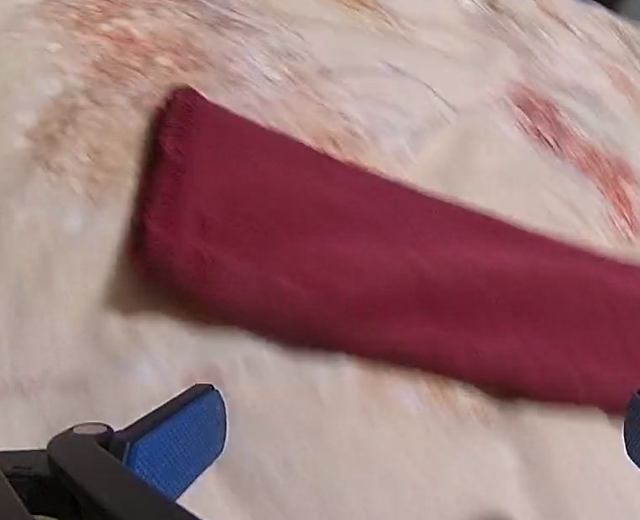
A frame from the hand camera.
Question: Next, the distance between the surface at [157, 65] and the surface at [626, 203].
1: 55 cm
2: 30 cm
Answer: 2

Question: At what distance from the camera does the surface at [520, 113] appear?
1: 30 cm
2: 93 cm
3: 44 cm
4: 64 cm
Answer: 3

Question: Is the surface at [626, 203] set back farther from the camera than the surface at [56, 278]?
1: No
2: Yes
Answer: 2

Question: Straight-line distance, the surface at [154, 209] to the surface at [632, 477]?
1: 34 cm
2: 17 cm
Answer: 2

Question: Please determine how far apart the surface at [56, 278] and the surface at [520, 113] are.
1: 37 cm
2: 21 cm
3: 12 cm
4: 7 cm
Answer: 1

